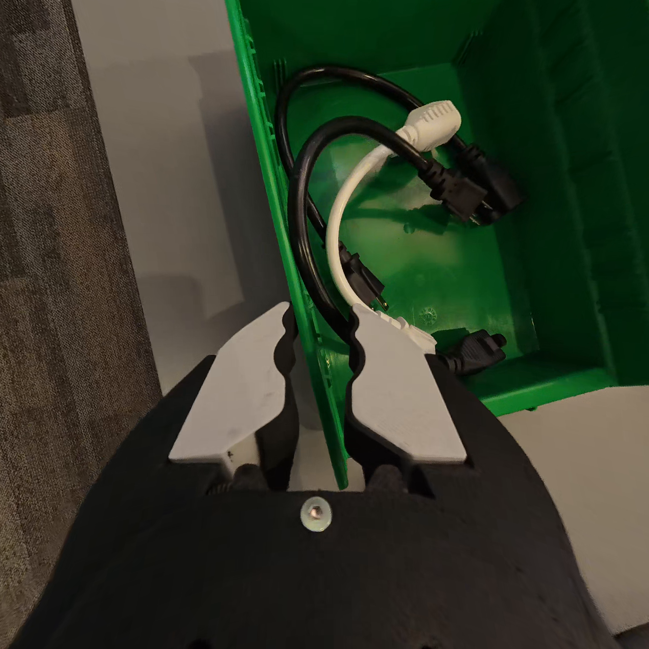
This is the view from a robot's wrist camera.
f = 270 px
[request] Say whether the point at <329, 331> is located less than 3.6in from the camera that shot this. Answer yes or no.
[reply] No
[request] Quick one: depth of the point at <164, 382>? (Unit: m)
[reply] 0.21
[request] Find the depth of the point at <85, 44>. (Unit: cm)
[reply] 21
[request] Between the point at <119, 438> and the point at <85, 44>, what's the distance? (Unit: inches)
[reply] 40
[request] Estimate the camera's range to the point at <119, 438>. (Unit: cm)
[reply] 89
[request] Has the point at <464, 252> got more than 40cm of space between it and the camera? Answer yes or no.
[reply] No
